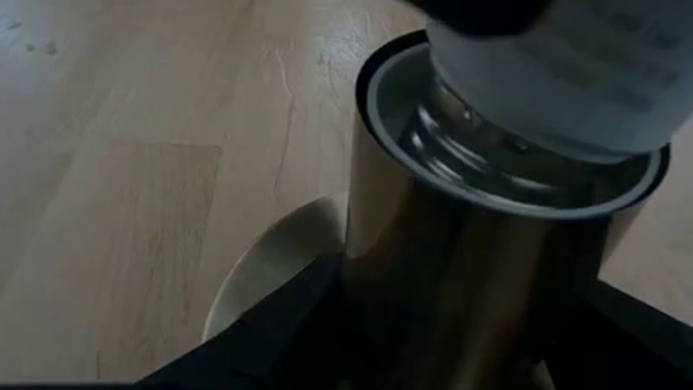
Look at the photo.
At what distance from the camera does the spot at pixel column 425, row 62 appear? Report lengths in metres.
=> 0.073
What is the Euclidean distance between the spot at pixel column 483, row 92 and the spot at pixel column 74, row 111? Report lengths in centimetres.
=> 16.3
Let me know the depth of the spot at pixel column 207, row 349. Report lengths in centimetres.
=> 6.8
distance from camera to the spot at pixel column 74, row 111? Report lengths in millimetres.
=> 178
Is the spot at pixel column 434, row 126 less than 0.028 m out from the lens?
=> no
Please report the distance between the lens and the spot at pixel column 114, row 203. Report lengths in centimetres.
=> 15.1
